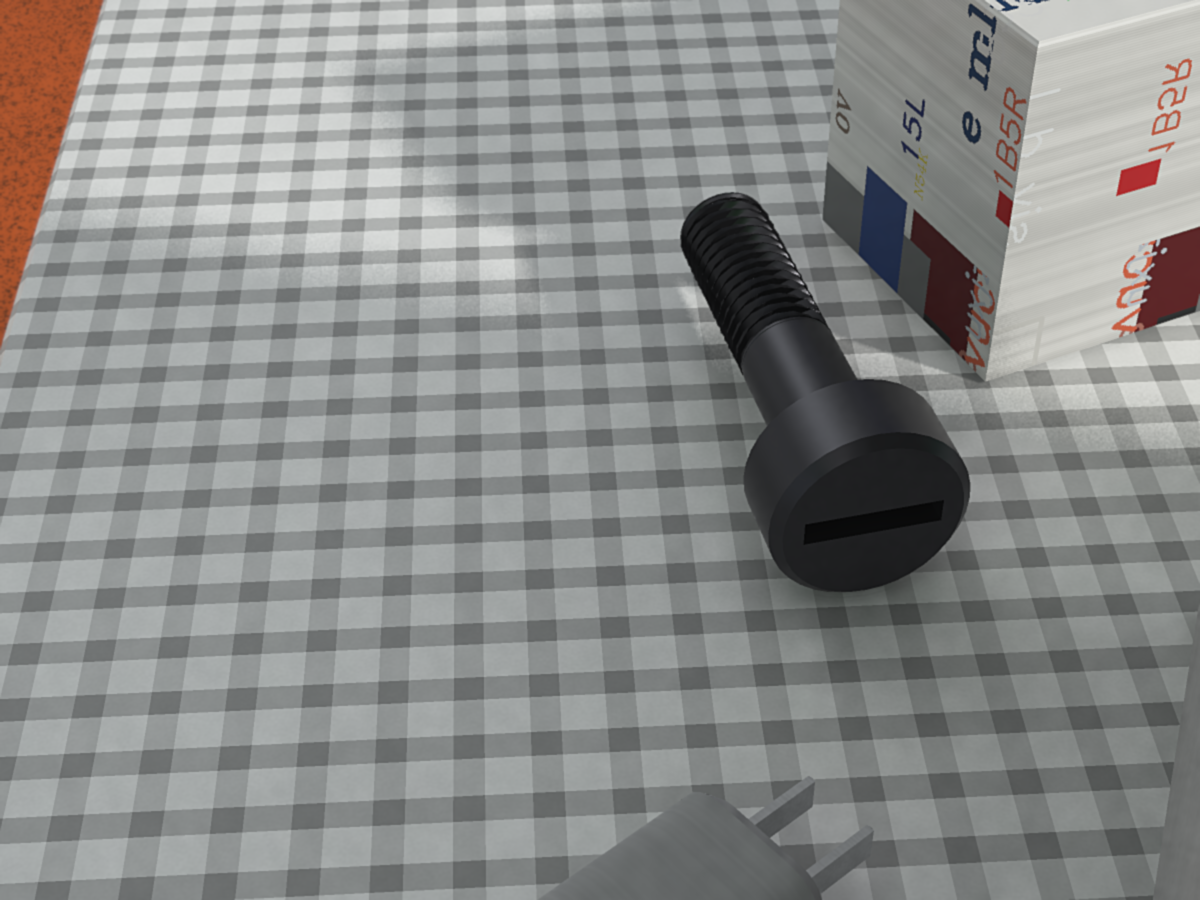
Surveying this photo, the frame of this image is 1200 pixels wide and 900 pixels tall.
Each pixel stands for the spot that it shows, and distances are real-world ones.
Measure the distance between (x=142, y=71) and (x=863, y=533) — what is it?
0.26 m

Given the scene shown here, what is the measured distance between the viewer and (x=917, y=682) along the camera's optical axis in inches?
13.32

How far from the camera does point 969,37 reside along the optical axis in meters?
0.37

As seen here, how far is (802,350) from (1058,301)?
0.07 metres

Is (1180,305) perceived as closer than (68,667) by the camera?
No

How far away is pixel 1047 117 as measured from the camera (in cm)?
36.1

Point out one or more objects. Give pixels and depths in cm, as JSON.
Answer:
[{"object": "bolt", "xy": [830, 438], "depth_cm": 33.3}]

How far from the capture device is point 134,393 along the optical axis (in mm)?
401

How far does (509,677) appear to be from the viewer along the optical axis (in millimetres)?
340

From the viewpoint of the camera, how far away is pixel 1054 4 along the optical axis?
1.182 feet

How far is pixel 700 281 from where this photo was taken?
0.40m

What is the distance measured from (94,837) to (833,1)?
0.32m

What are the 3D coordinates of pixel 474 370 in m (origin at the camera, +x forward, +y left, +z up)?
(0.406, 0.026, 0.017)

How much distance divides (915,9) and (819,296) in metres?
0.07

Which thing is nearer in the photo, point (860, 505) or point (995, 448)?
point (860, 505)

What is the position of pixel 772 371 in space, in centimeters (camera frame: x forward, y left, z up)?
(36.4, -3.3, 1.5)

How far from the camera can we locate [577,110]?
48.5cm

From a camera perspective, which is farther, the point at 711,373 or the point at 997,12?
the point at 711,373
